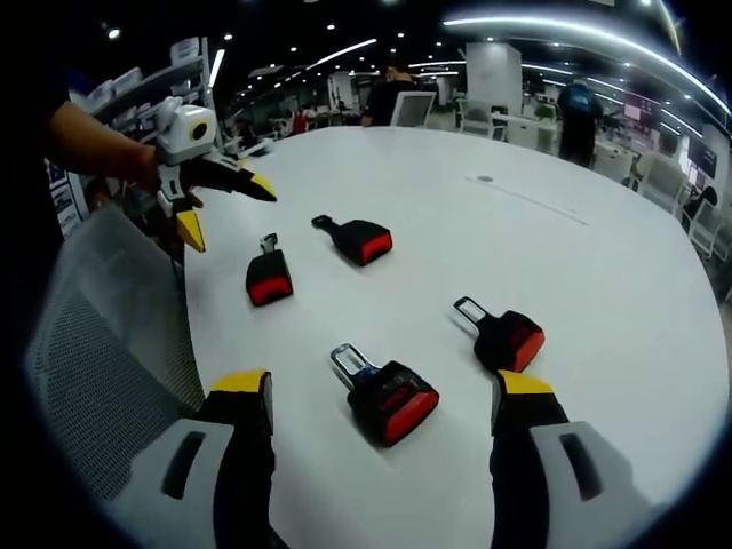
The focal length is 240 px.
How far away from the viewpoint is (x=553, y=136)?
1.964m

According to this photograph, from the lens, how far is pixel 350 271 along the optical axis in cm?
29.0

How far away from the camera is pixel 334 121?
14.253ft

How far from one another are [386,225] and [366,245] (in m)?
0.097

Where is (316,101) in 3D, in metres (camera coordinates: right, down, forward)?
(-1.489, -4.388, 5.058)

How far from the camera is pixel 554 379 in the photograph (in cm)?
15.0

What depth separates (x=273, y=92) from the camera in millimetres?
4767

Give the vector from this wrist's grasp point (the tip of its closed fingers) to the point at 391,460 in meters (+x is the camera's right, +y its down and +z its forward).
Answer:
(0.009, 0.071, 0.003)

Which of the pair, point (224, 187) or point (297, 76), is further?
point (297, 76)

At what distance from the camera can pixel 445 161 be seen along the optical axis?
2.025 ft

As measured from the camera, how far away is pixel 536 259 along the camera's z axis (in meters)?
0.270

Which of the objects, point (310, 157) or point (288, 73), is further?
point (288, 73)

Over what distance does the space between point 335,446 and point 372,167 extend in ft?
2.052

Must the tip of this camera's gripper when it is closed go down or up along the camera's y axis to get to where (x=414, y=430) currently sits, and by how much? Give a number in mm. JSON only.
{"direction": "down", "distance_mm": 55}

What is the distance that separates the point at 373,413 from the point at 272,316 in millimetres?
161

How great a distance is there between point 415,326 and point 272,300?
0.161 m

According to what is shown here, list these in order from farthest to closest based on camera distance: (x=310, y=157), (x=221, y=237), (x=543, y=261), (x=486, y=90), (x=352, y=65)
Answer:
(x=352, y=65)
(x=486, y=90)
(x=310, y=157)
(x=221, y=237)
(x=543, y=261)

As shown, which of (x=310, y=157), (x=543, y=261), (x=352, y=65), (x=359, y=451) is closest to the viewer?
(x=359, y=451)

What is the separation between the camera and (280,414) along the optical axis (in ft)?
0.524

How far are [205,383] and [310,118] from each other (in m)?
5.487

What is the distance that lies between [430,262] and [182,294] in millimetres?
384

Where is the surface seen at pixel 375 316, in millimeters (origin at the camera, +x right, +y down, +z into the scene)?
(2, 45, 234)

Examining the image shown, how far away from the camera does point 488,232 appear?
0.325 metres

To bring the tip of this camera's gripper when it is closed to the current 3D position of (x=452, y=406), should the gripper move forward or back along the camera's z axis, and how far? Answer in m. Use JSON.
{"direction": "forward", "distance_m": 0.029}

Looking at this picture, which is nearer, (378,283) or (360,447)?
(360,447)

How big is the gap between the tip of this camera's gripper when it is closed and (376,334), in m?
0.091

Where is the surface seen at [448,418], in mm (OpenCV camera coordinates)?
(56, 110, 149)
